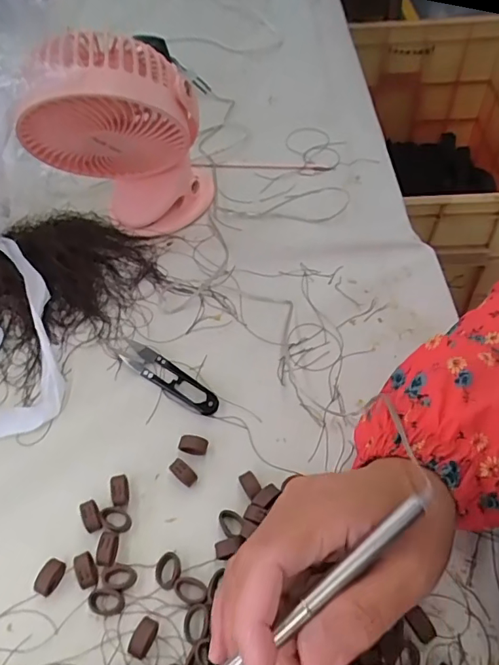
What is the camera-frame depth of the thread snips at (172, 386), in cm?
40.5
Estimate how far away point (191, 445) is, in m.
0.358
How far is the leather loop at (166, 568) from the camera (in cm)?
31.9
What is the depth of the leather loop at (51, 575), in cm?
31.7
